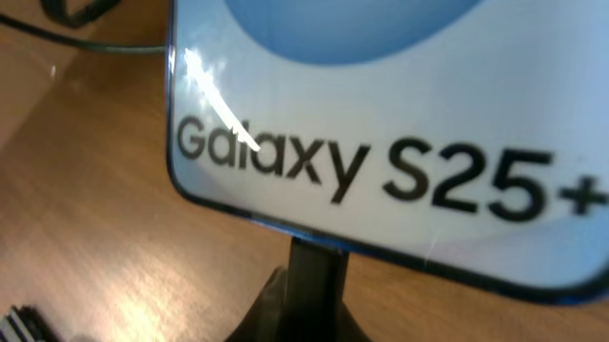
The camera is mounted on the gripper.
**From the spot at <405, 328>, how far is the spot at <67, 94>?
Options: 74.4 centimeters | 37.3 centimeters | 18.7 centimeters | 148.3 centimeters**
74.4 centimeters

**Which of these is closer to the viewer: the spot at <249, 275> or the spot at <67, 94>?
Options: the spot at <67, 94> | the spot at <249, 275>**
the spot at <249, 275>

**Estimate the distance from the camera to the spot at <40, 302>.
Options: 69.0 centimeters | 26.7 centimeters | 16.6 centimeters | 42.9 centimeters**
42.9 centimeters

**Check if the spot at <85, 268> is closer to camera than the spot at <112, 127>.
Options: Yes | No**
Yes

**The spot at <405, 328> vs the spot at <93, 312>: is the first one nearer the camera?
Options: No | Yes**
Yes

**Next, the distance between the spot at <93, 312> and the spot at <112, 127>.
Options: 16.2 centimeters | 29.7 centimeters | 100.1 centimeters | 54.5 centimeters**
29.7 centimeters

